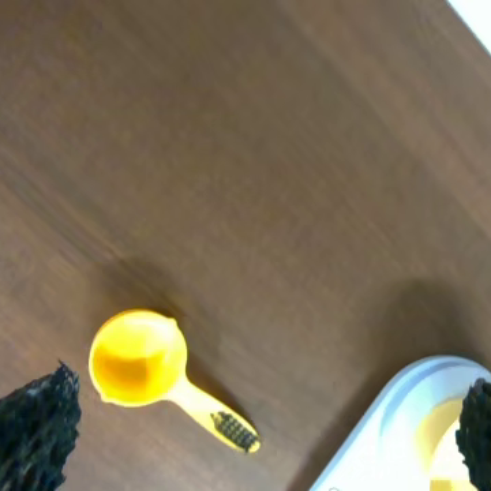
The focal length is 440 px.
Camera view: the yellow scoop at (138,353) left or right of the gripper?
left
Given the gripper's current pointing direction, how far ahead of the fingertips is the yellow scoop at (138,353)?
18.6 cm
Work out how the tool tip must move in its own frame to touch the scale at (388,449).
right 8.8 cm, down 22.8 cm and forward 17.4 cm
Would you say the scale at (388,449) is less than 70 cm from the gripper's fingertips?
yes
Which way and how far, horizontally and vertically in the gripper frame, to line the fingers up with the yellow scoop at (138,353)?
left 10.2 cm and down 14.2 cm
